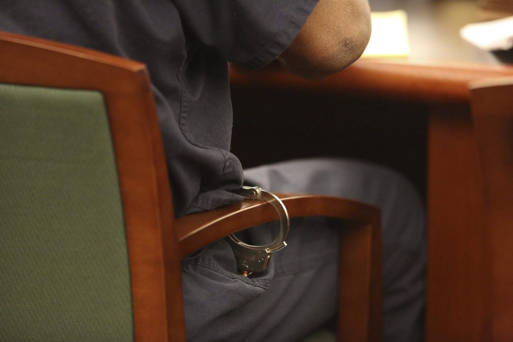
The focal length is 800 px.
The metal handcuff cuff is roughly 2.7 inches across.
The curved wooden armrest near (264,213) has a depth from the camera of 37.4 inches.
